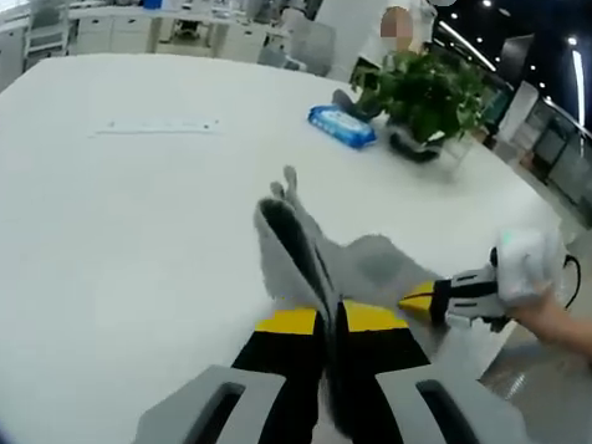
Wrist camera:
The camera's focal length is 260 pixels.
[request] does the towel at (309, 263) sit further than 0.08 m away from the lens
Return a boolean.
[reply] True
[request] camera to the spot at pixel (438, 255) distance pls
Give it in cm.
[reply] I'd say 40.8 cm.
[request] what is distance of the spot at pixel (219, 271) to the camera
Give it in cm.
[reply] It's about 27.7 cm away.
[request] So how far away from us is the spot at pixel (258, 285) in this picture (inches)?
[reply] About 11.0 in from the camera.
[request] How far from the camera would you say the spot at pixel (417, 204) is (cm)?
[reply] It's about 51.1 cm away.
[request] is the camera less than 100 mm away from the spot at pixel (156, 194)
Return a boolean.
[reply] False
